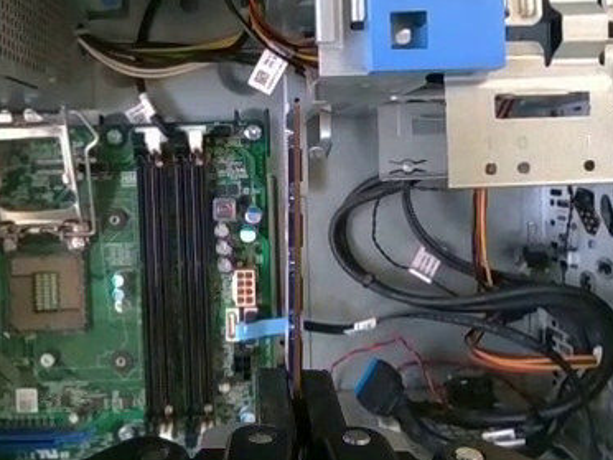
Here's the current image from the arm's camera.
Quick one: is the chip socket located at <45, 284> under 9.2 centimetres wide? Write 1 for yes and 0 for no.
1
